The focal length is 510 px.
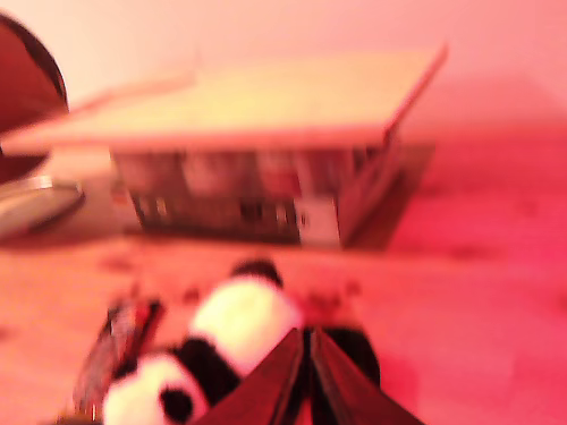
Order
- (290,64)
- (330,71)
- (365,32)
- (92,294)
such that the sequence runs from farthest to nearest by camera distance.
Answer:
(365,32)
(290,64)
(330,71)
(92,294)

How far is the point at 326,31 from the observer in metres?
0.802

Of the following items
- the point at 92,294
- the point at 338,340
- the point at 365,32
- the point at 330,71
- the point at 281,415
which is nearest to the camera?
the point at 281,415

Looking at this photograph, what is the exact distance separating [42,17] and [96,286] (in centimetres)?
70.1

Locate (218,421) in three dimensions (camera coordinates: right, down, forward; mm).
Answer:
(-11, 35, 85)

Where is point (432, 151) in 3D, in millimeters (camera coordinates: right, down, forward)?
(203, -83, 702)

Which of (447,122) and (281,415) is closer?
(281,415)

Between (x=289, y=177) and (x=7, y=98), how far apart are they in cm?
38.9

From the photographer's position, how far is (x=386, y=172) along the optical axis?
608 mm

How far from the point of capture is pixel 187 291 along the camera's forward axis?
0.505 m

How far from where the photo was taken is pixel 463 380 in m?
0.343

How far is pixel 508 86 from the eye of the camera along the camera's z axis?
2.390 ft

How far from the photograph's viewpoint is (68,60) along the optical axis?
3.442 feet

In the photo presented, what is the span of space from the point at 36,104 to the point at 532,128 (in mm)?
660

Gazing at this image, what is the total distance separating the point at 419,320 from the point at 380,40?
505 millimetres

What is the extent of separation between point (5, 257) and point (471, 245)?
0.556 meters

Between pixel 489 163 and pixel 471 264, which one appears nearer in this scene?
pixel 471 264

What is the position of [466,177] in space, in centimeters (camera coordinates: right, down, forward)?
(21.8, -4.2, 61.3)

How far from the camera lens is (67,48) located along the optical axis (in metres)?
1.035

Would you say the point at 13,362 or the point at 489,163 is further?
the point at 489,163

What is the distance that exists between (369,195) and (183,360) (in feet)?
1.002

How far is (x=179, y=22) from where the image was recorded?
2.959 feet

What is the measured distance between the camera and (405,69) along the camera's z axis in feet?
1.824
